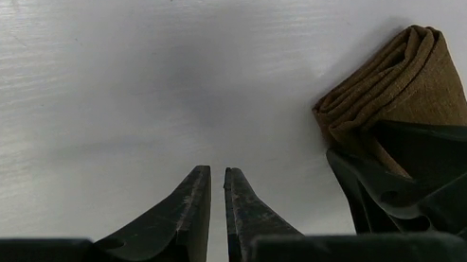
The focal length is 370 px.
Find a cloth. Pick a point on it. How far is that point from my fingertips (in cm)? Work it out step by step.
Where the fingertips would meet: at (217, 173), depth ≈ 14.9 cm
Cloth: at (409, 82), depth ≈ 20.8 cm
Ahead = object depth − fingertip depth = 20.8 − 14.9 = 5.9 cm
Right of the fingertips ≈ 10.6 cm
Down from the fingertips ≈ -4.5 cm
Straight-line distance = √(ahead² + right² + down²) = √(5.9² + 10.6² + (-4.5)²) = 12.9 cm
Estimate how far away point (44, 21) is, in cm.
15.4
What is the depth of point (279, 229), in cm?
8.3
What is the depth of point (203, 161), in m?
0.202
